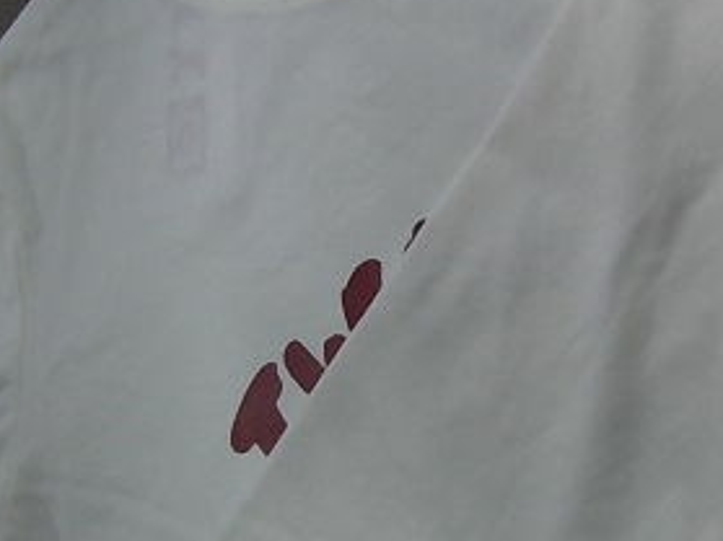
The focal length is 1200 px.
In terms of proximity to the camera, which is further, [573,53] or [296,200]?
[296,200]

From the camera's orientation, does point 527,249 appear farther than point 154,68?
No

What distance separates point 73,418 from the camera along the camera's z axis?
0.467m

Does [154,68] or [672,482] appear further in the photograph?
[154,68]

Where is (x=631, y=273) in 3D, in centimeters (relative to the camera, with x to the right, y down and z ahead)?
(7.8, 0.1, 34.3)

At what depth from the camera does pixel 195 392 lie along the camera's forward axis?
1.427ft

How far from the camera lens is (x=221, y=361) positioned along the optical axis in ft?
1.411

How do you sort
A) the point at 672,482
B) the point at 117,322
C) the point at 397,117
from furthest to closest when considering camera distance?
1. the point at 117,322
2. the point at 397,117
3. the point at 672,482

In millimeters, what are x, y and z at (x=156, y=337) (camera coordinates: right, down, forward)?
(-74, 25, 449)

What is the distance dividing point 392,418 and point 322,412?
0.028m

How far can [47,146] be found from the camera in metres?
0.497

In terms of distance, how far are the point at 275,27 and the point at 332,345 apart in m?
0.119

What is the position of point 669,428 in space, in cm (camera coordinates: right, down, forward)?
(8.6, 4.4, 32.8)

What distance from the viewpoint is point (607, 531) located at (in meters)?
0.335

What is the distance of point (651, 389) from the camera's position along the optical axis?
0.333m

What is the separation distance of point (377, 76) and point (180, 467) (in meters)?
0.154

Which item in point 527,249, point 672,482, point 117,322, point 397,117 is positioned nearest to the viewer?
point 672,482

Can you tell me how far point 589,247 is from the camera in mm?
352

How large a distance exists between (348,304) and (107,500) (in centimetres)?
12.4

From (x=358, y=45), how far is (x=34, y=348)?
178 mm

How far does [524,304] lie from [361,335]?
0.199 ft

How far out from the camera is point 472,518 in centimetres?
36.1

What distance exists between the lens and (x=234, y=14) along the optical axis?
45.1 cm
